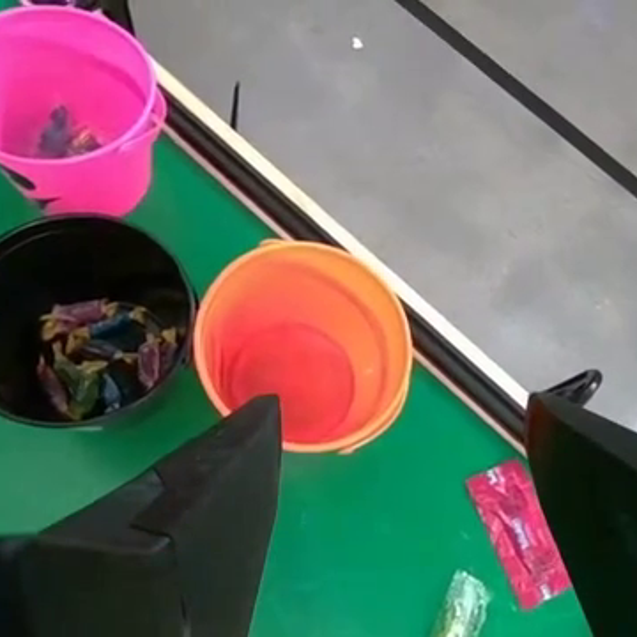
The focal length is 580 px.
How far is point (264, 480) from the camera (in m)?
0.091
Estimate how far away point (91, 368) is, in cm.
44.8
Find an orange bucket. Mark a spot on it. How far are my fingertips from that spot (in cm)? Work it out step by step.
Where the fingertips would meet: at (413, 417), depth ≈ 10.9 cm
Orange bucket: at (305, 345), depth ≈ 50.3 cm
Ahead = object depth - fingertip depth = 50.3 - 10.9 = 39.4 cm
Right of the fingertips ≈ -5.7 cm
Down from the fingertips ≈ 0.5 cm
Total distance = √(ahead² + right² + down²) = √(39.4² + (-5.7)² + 0.5²) = 39.8 cm
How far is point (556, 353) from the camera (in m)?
1.564
